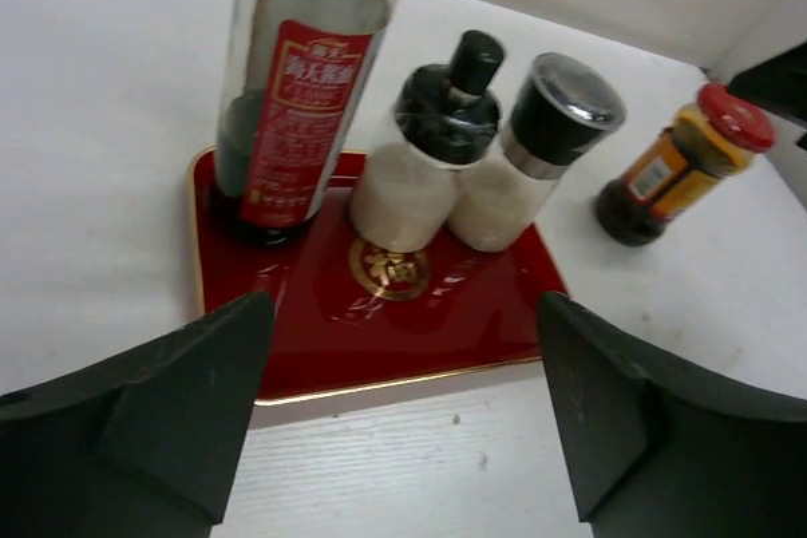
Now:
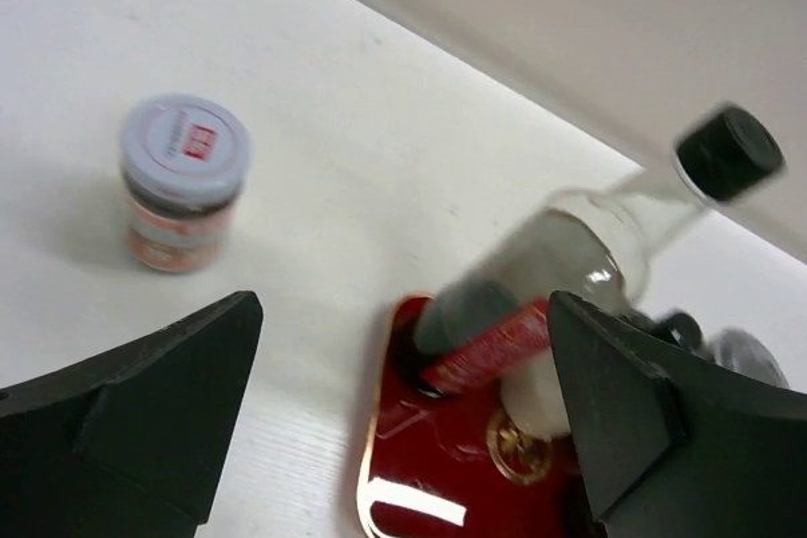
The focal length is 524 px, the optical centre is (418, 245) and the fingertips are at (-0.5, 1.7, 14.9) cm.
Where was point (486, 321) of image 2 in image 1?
[259, 103]
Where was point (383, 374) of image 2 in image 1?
[203, 235]
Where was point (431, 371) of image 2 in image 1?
[247, 205]
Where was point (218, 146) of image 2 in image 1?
out of view
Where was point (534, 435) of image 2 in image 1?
[401, 249]
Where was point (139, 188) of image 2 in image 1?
out of view
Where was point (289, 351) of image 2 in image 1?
[80, 249]
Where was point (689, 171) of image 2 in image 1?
out of view
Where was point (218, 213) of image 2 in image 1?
out of view
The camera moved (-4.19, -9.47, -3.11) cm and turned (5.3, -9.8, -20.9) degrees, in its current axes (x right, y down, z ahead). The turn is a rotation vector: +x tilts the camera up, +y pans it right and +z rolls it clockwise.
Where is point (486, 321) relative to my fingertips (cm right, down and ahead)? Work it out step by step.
Same point in image 1: (259, 103)
Lens distortion: small
Without the rotation = (259, 103) rotated by (-5.3, 9.8, 20.9) degrees = (402, 127)
Shift in y = 127 - 321 = -194 px
Pixels from centre = 127 - 245 = -118 px
Depth = (focal length * move down - pixels from centre * move ahead) / shift = (524 * (-9.47) - (-118) * (-3.11)) / (-194) = (-4962.28 - 366.98) / (-194) = -5329.26 / (-194) = 27.5 cm
Right of the camera = (x - centre x) * depth / focal length = (486 - 418) * 27.5 / 524 = 3.6 cm
Down from the camera = (y - centre y) * depth / focal length = (321 - 245) * 27.5 / 524 = 4.0 cm
Offset = (right, down, depth) - fingertips = (3.6, 4.0, 27.5) - (-0.5, 1.7, 14.9) = (4.1, 2.3, 12.6) cm
Is that point where the fingertips would close? no
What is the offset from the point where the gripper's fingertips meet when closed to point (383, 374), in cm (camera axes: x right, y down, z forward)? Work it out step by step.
Same point in image 1: (203, 235)
Lens distortion: small
Without the rotation = (203, 235) rotated by (-5.3, 9.8, 20.9) degrees = (309, 226)
Shift in y = 226 - 374 = -148 px
Pixels from centre = 226 - 245 = -19 px
Depth = (focal length * move down - pixels from centre * move ahead) / shift = (524 * (-9.47) - (-19) * (-3.11)) / (-148) = (-4962.28 - 59.09) / (-148) = -5021.37 / (-148) = 33.9 cm
Right of the camera = (x - centre x) * depth / focal length = (383 - 418) * 33.9 / 524 = -2.3 cm
Down from the camera = (y - centre y) * depth / focal length = (374 - 245) * 33.9 / 524 = 8.3 cm
Offset = (right, down, depth) - fingertips = (-2.3, 8.3, 33.9) - (-0.5, 1.7, 14.9) = (-1.8, 6.6, 19.0) cm
Is that point where the fingertips would close? no
